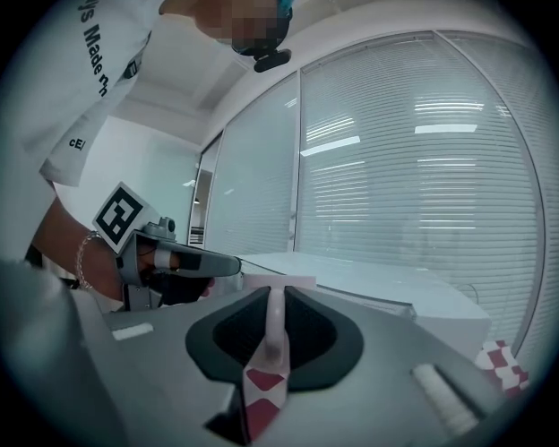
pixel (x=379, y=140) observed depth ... 44 centimetres
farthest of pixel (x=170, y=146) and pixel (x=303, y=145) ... Pixel (x=170, y=146)
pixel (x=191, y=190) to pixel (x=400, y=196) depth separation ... 187 centimetres
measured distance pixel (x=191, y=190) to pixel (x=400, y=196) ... 286 centimetres
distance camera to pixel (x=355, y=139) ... 52 centimetres
